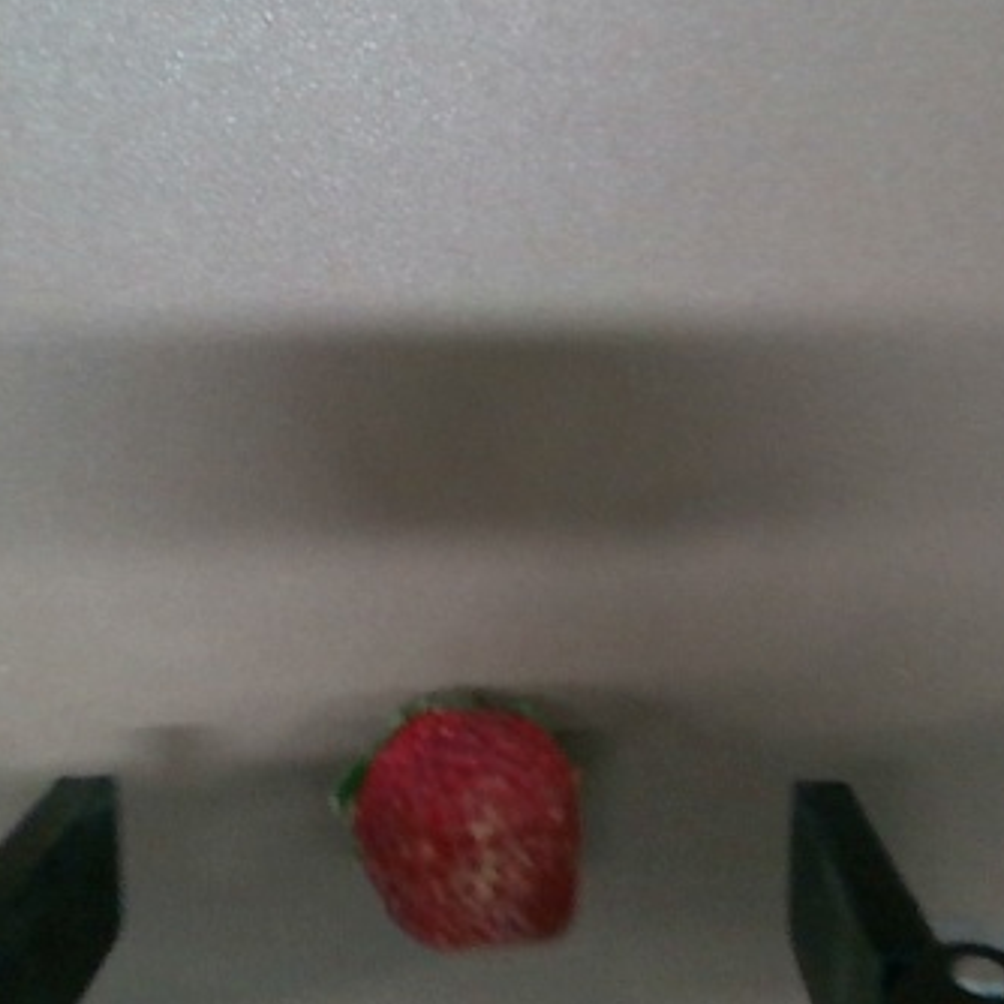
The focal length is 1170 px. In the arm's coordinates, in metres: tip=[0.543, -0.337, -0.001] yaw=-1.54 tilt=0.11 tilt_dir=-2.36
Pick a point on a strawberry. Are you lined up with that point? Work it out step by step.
Strawberry: pixel (464, 828)
Spot straight below the gripper: (456, 808)
Gap right in the image: about 0.001 m
Gap up in the image: about 0.004 m
Image right, in the arm's axes = (cos(yaw), sin(yaw)) = (cos(-1.54), sin(-1.54)) = (0.031, -1.000)
Image up, in the arm's axes = (-sin(yaw), cos(yaw)) = (1.000, 0.031)
Move = gap right * image right + gap up * image up = 0.001 * (0.031, -1.000) + 0.004 * (1.000, 0.031) = (0.004, -0.001) m
Goal = tip + move = (0.543, -0.337) + (0.004, -0.001) = (0.547, -0.338) m
Length of the move = sqrt(0.004^2 + (-0.001)^2) = 0.004 m
Lined up (within 0.02 m)? 0.004 < 0.02, so yes
